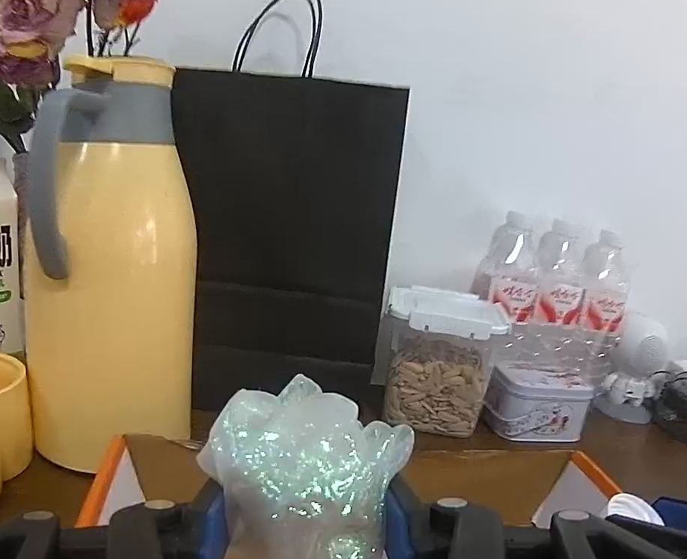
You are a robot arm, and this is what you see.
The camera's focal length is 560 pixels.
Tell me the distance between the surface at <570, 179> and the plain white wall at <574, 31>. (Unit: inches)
7.4 inches

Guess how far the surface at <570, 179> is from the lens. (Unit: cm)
63.3 centimetres

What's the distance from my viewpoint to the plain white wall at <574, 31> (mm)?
595 millimetres

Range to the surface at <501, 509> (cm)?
38.1 centimetres

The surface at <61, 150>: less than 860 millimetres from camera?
Yes

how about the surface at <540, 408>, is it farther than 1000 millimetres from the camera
No

